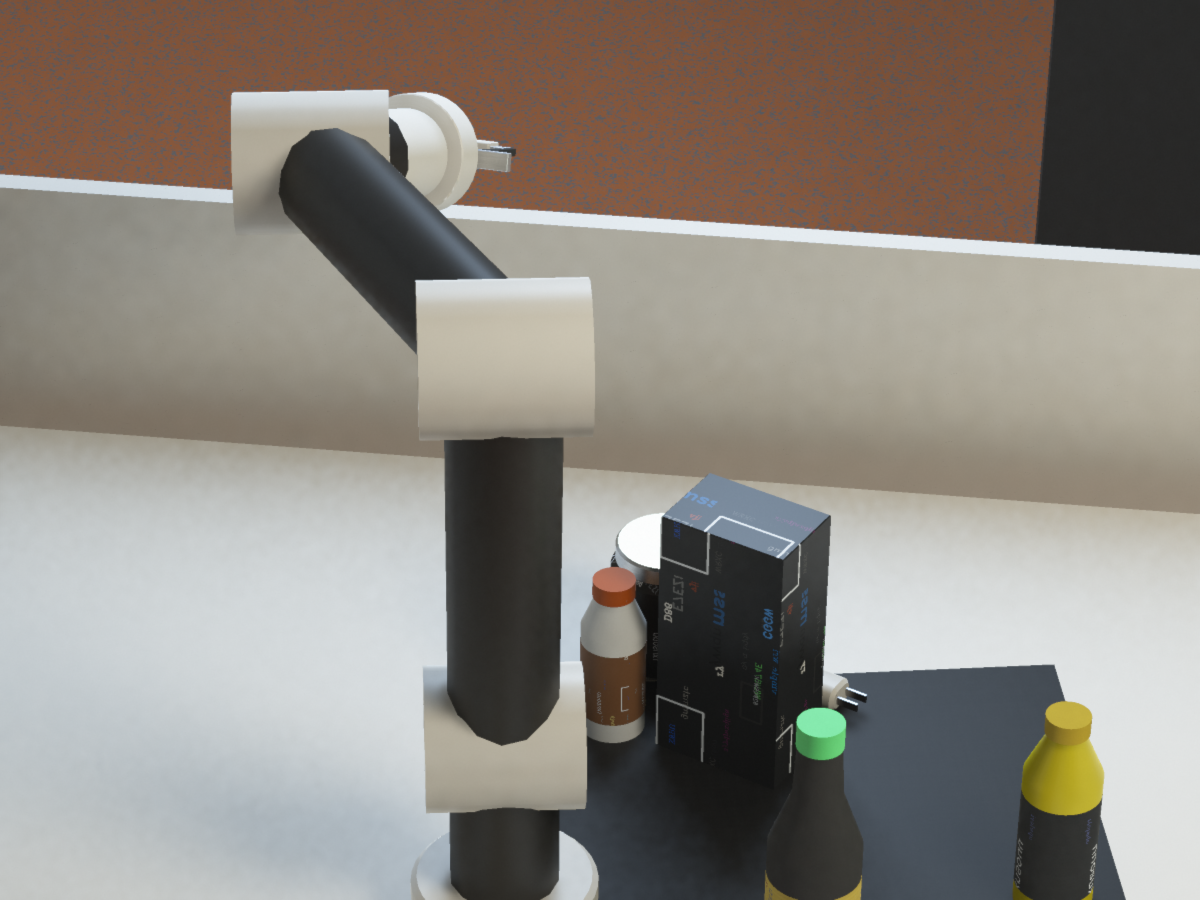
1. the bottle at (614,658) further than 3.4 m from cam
no
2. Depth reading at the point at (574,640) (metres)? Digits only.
2.85
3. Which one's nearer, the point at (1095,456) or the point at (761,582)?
point at (761,582)
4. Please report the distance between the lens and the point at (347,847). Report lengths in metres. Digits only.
2.64
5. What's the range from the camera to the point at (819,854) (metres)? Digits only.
2.41
